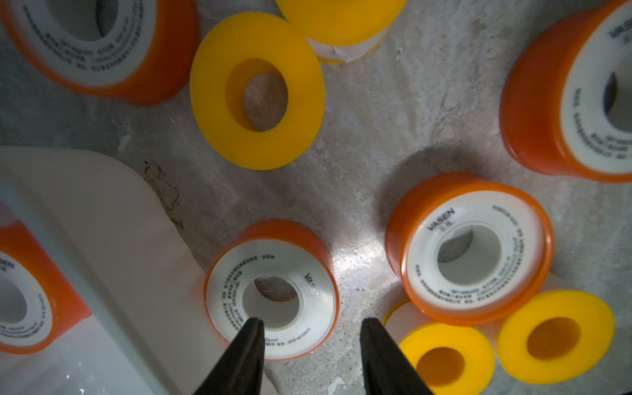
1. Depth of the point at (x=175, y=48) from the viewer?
0.102 metres.
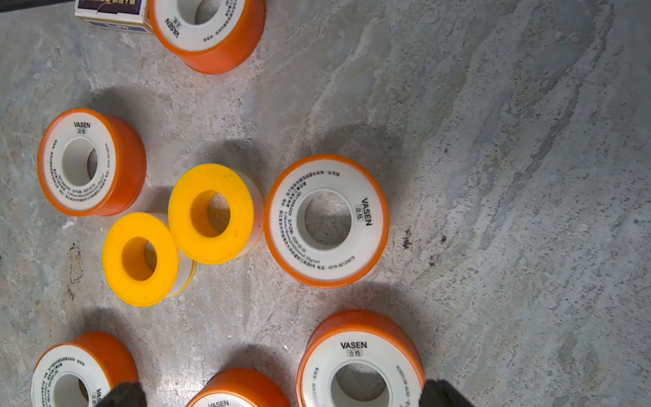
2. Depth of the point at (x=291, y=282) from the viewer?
0.214 metres.
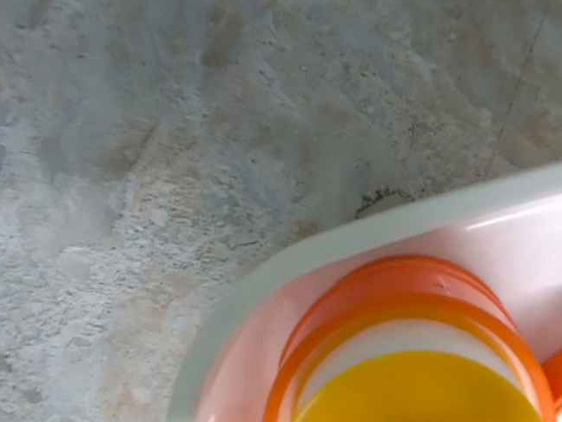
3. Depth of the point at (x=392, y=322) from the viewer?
0.120 metres.
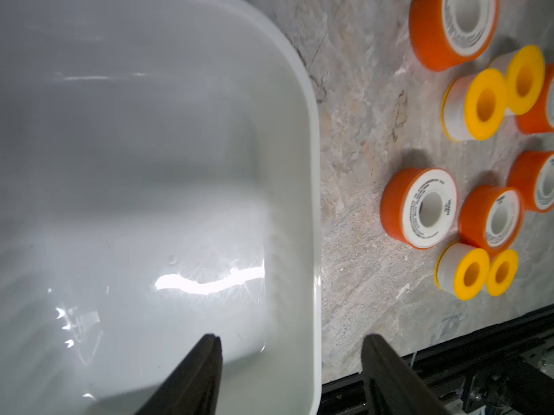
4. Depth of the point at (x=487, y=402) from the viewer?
0.318 metres.
